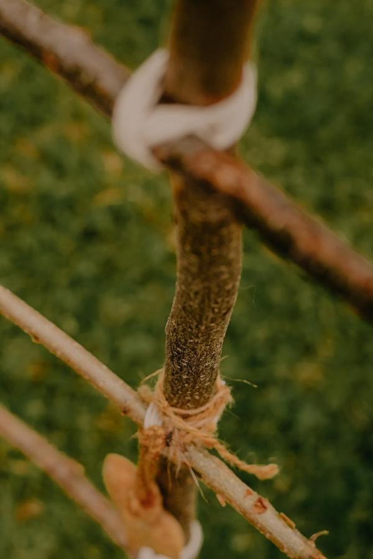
Quick check: the knotted white rope at pixel [177, 118] wider than 1 inch? Return a boolean.
True
please estimate depth for the knotted white rope at pixel [177, 118]
Around 12.1 inches
